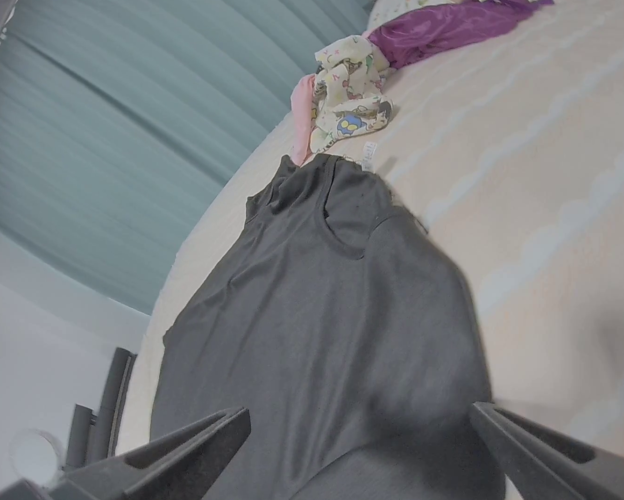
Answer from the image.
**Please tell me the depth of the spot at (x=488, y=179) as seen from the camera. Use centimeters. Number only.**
13.6

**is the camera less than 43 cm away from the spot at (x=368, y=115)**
yes

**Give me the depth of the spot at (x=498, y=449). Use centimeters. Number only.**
4.7

